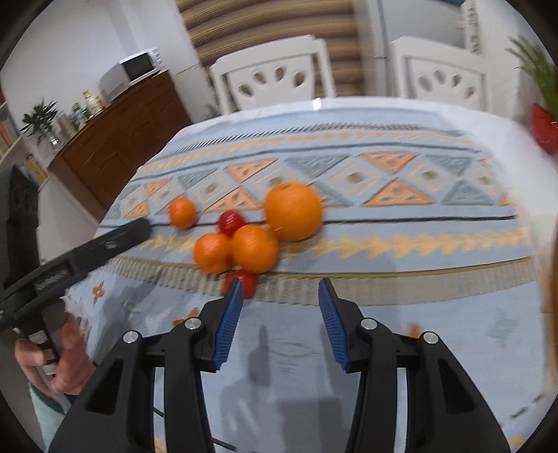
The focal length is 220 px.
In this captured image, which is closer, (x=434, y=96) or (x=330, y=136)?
(x=330, y=136)

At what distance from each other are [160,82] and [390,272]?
1.853 metres

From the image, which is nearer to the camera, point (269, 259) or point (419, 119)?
point (269, 259)

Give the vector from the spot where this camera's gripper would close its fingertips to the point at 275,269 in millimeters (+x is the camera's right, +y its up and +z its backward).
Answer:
(-5, 0, -72)

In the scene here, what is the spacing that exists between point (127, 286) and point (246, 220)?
0.190 metres

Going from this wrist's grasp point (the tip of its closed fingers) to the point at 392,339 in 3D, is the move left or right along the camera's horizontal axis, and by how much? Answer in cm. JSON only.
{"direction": "right", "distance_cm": 4.2}

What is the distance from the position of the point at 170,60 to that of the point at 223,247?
2.022 m

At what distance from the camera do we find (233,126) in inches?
17.22

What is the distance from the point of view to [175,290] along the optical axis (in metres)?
0.212

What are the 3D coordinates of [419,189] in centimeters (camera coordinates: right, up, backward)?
(16.2, 4.7, -20.9)

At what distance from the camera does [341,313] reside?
87 mm

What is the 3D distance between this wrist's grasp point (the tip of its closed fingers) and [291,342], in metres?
0.061

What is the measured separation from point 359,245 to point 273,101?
58.1 centimetres

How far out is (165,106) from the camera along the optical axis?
1.293m

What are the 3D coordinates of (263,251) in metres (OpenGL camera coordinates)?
(-0.013, -0.018, -0.179)

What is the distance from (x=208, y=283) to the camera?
20.9cm

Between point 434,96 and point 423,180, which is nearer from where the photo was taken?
point 423,180

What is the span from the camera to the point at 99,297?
230 mm

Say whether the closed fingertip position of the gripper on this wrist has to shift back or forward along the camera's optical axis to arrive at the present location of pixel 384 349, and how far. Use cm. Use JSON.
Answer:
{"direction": "back", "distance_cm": 6.8}

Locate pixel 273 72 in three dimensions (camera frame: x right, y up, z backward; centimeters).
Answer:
(-1.6, 48.5, -53.4)

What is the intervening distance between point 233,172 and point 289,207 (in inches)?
6.34

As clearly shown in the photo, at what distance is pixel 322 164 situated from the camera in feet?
0.891

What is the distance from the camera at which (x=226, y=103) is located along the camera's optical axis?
0.610 meters

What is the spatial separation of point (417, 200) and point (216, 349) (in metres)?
0.236

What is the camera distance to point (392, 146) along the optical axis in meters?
0.259

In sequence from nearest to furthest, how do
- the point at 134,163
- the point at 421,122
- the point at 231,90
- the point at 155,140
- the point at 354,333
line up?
the point at 354,333 → the point at 421,122 → the point at 231,90 → the point at 134,163 → the point at 155,140

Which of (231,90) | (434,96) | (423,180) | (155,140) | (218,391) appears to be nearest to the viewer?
(218,391)
